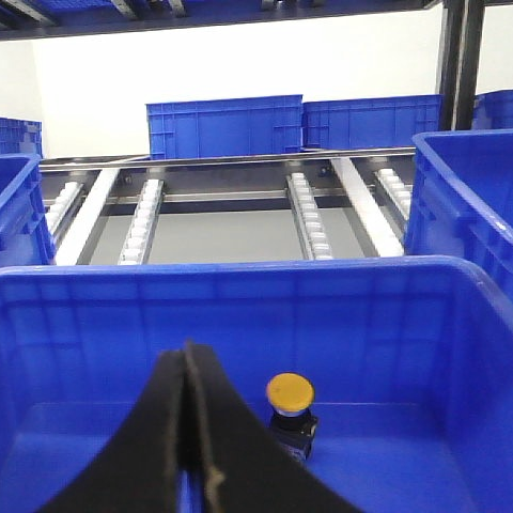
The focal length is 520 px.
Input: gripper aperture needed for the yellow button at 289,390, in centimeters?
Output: Roughly 3.8 centimeters.
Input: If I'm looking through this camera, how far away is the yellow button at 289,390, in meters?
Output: Roughly 0.431 meters.
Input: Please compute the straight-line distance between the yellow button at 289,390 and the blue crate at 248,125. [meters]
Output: Roughly 1.058 meters.
